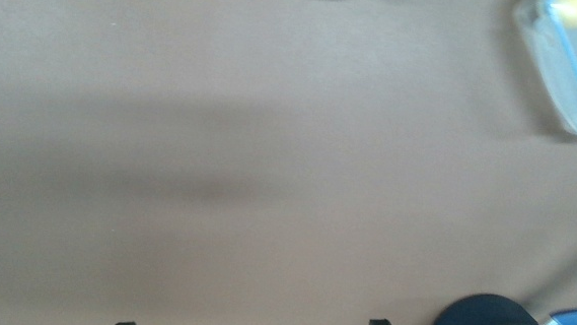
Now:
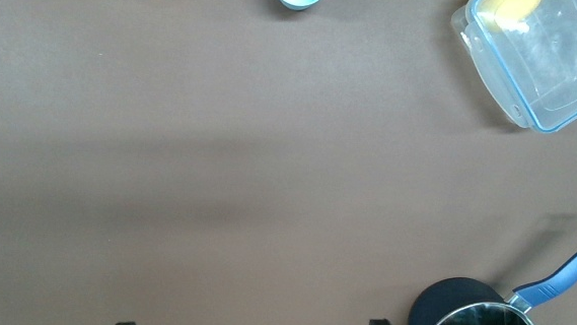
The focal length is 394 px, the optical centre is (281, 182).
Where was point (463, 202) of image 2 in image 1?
[503, 215]
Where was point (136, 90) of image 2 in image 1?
[151, 68]
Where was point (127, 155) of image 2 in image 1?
[137, 139]
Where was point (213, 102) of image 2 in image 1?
[237, 86]
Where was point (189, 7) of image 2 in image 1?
out of view
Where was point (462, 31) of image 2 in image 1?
[527, 25]
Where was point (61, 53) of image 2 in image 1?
[69, 19]
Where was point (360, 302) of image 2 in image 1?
[380, 312]
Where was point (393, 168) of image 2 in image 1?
[431, 172]
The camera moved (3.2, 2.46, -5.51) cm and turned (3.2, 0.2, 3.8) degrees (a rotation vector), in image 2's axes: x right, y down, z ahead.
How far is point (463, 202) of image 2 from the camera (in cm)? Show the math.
Same point in image 1: (503, 215)
Lens distortion: small
With the camera's turn undone = (503, 215) rotated by (-3.2, -0.2, -3.8) degrees = (505, 222)
Parallax in x = 505 - 463 = 42 px
Pixels from centre = 505 - 281 = 224 px
Depth = (focal length * move right - pixels from centre * move ahead) / parallax = (394 * 3.2 - 224 * (-5.51)) / 42 = (1260.8 - (-1234.24)) / 42 = 2495.04 / 42 = 59.4 cm
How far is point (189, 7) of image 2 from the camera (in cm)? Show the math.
Same point in image 1: out of view, so can't triangulate
Depth: about 53.5 cm
